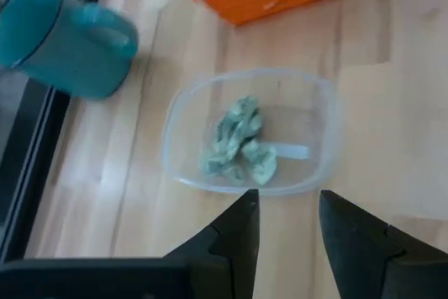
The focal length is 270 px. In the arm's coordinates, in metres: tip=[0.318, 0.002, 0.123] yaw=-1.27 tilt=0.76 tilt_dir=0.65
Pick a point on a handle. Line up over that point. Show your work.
Handle: at (93, 16)
Going straight down, the gripper lands at: (326, 227)
Gap right in the image ~ -0.203 m
Gap up in the image ~ 0.204 m
Image right, in the arm's axes = (cos(yaw), sin(yaw)) = (cos(-1.27), sin(-1.27)) = (0.296, -0.955)
Image up, in the arm's axes = (-sin(yaw), cos(yaw)) = (0.955, 0.296)
Move = gap right * image right + gap up * image up = -0.203 * (0.296, -0.955) + 0.204 * (0.955, 0.296) = (0.135, 0.254) m
New position = tip + move = (0.318, 0.002) + (0.135, 0.254) = (0.453, 0.256) m
Length of the move = sqrt(0.135**2 + 0.254**2) = 0.288 m
Lined up already (within 0.02 m)? 0.288 >= 0.02, so no
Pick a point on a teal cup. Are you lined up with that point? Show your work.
Teal cup: at (65, 40)
Going straight down, the gripper lands at: (326, 227)
Gap right in the image ~ -0.231 m
Gap up in the image ~ 0.181 m
Image right, in the arm's axes = (cos(yaw), sin(yaw)) = (cos(-1.27), sin(-1.27)) = (0.296, -0.955)
Image up, in the arm's axes = (-sin(yaw), cos(yaw)) = (0.955, 0.296)
Move = gap right * image right + gap up * image up = -0.231 * (0.296, -0.955) + 0.181 * (0.955, 0.296) = (0.104, 0.274) m
New position = tip + move = (0.318, 0.002) + (0.104, 0.274) = (0.422, 0.276) m
Length of the move = sqrt(0.104**2 + 0.274**2) = 0.293 m
Lined up (within 0.02 m)? 0.293 >= 0.02, so no
